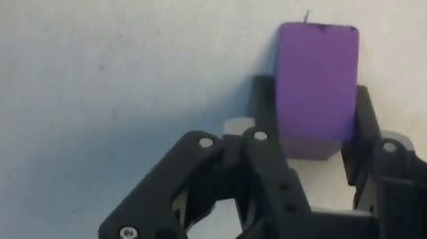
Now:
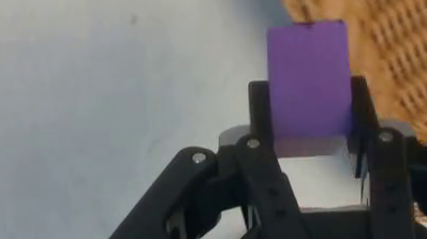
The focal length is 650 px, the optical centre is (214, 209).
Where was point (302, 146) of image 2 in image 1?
moved
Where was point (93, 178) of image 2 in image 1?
hidden
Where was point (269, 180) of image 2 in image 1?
moved
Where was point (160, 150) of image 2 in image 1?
hidden
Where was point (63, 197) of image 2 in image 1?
out of view
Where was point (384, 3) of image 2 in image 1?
out of view
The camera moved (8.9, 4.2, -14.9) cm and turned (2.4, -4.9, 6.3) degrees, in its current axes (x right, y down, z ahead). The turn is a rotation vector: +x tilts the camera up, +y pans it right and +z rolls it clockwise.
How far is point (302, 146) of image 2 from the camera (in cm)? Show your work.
Same point in image 1: it moved, so can't triangulate
Estimated depth ≈ 20.6 cm
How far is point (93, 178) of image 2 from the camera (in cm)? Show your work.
Same point in image 1: hidden, so can't triangulate
Estimated depth ≈ 43.9 cm
